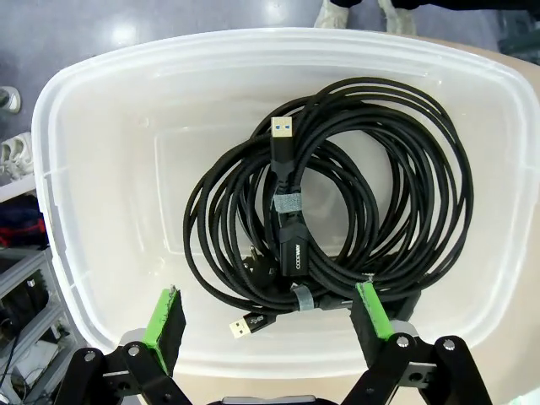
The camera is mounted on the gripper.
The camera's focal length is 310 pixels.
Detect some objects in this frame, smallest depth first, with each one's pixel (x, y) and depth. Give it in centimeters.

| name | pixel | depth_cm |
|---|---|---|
| coiled black cable | [422, 234] | 21.8 |
| clear plastic bin | [122, 138] | 24.7 |
| white shoe | [16, 157] | 107.1 |
| gray metal shelf | [30, 261] | 107.4 |

